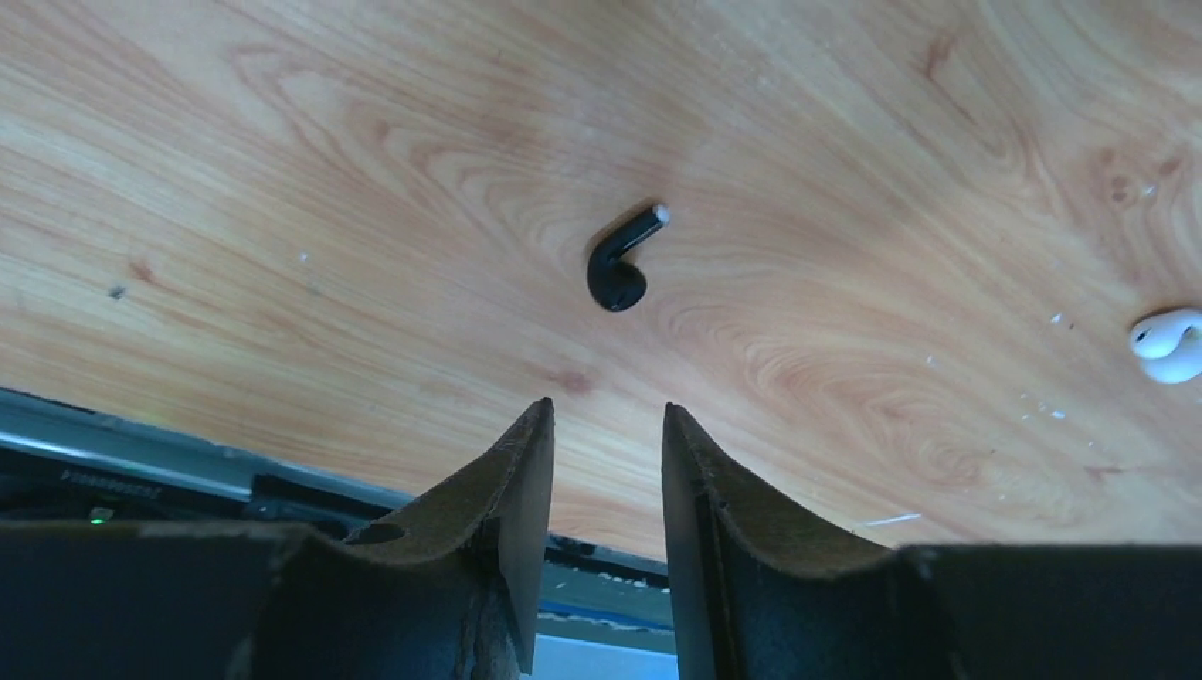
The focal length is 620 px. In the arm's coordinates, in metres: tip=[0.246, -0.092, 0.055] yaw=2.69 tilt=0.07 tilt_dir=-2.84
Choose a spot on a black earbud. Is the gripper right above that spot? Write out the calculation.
Black earbud: pixel (615, 276)
Spot straight below the gripper: (600, 299)
Gap right in the image ≈ 0.005 m
Gap up in the image ≈ 0.009 m
Image right, in the arm's axes = (cos(yaw), sin(yaw)) = (cos(2.69), sin(2.69)) = (-0.900, 0.436)
Image up, in the arm's axes = (-sin(yaw), cos(yaw)) = (-0.436, -0.900)
Move = gap right × image right + gap up × image up = 0.005 × (-0.900, 0.436) + 0.009 × (-0.436, -0.900) = (-0.008, -0.006) m
Target = tip + move = (0.246, -0.092) + (-0.008, -0.006) = (0.238, -0.098) m
Length of the move = √((-0.008)² + (-0.006)²) = 0.010 m
Lined up (within 0.02 m)? 0.010 < 0.02, so yes
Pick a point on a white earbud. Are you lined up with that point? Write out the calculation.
White earbud: pixel (1165, 336)
Spot straight below the gripper: (600, 299)
Gap right in the image ≈ 0.184 m
Gap up in the image ≈ -0.017 m
Image right, in the arm's axes = (cos(yaw), sin(yaw)) = (cos(2.69), sin(2.69)) = (-0.900, 0.436)
Image up, in the arm's axes = (-sin(yaw), cos(yaw)) = (-0.436, -0.900)
Move = gap right × image right + gap up × image up = 0.184 × (-0.900, 0.436) + (-0.017) × (-0.436, -0.900) = (-0.158, 0.096) m
Target = tip + move = (0.246, -0.092) + (-0.158, 0.096) = (0.088, 0.004) m
Length of the move = √((-0.158)² + 0.096²) = 0.185 m
Lined up (within 0.02 m)? 0.185 ≥ 0.02, so no
